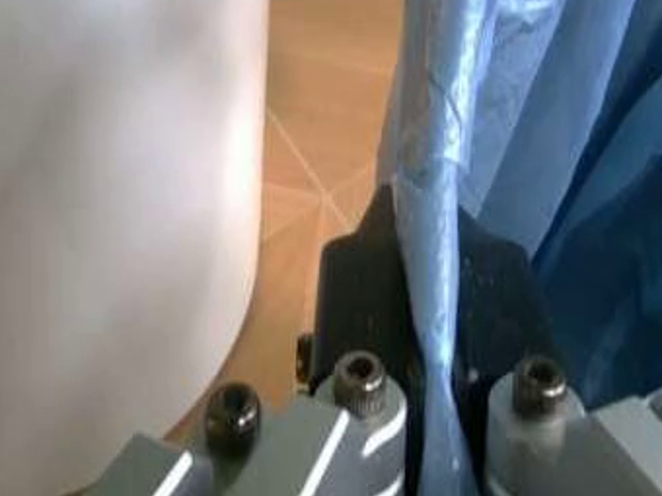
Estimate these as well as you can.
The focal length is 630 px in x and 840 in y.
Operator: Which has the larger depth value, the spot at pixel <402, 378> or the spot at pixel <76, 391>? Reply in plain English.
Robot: Ranking the spot at pixel <402, 378> and the spot at pixel <76, 391> by depth, the farther comes out as the spot at pixel <76, 391>.
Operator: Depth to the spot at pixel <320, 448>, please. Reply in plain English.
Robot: From the look of it, the spot at pixel <320, 448> is 3.1 inches from the camera.
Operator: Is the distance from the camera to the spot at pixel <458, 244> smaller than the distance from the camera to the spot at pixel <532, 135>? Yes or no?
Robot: Yes.
